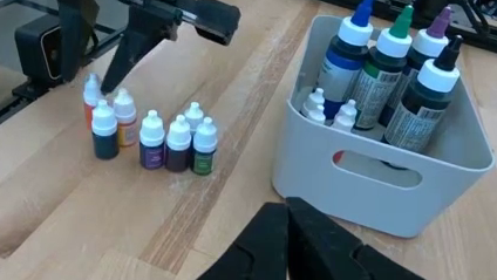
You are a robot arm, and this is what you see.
Q: If I'm looking through this camera, how far away is pixel <142, 205>, in millimeters? Roughly is fine. Spell it out.
A: two hundred sixty-six millimetres
Q: At what distance from the camera does pixel <388, 160> appear, in millimeters? Roughly is fine. Spell it out.
A: two hundred thirty-eight millimetres
Q: Of pixel <190, 138> and pixel <116, 33>, which is a longer way from the camera?
A: pixel <116, 33>
Q: Depth-wise, which is further back, pixel <479, 168> or pixel <194, 110>?
A: pixel <194, 110>
Q: From this vantage point, how far off is pixel <304, 155>, in millimeters? Roughly is fine. Spell it out.
A: two hundred fifty-seven millimetres
Q: Estimate, in the real 3D scene, the distance from pixel <388, 160> to pixel <142, 205>. (in millimeters) Roughly is fine. Spell it out.
A: one hundred sixty-eight millimetres
